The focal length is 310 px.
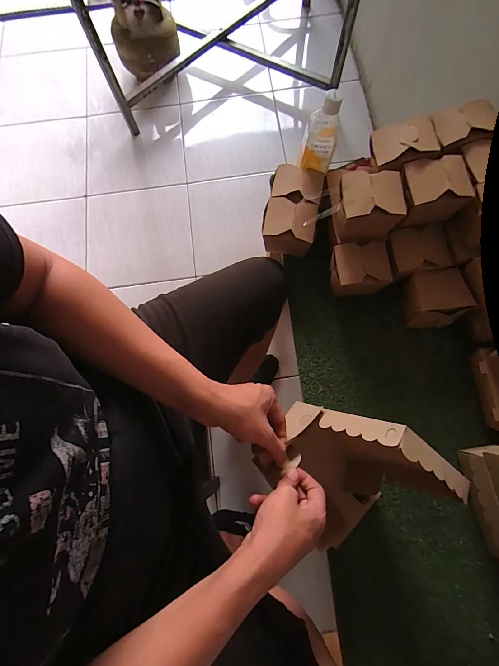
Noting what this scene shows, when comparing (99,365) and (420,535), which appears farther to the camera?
(420,535)

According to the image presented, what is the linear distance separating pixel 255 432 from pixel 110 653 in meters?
0.246

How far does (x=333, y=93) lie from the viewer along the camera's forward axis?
51.3 centimetres

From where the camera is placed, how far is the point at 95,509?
27.3cm

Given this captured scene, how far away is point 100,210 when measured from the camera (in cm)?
124.9

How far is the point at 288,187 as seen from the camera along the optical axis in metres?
0.608

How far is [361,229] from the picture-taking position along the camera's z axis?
55.1 centimetres

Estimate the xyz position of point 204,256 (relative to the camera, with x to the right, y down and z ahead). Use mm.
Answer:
(-178, -302, 1227)

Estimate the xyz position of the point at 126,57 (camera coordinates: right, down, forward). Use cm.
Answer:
(-51.0, -114.1, 128.7)

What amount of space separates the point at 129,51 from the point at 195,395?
1566 millimetres

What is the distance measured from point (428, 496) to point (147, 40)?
5.688 ft

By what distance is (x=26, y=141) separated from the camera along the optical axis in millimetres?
1350

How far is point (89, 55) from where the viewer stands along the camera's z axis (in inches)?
57.72

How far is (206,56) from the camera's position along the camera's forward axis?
1.348 m

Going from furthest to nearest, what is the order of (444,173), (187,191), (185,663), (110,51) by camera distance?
(110,51)
(187,191)
(444,173)
(185,663)

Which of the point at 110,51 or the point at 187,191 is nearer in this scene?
the point at 187,191

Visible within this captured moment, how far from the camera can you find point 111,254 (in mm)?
1252

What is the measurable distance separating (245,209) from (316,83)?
2.222 ft

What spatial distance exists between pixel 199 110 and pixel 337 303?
1339 mm

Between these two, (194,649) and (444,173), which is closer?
(194,649)

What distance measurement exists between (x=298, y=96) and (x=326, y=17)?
1.824 ft

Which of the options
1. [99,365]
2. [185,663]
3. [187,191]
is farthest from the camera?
[187,191]

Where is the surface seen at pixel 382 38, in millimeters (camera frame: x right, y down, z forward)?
(539, -1197, 1263)
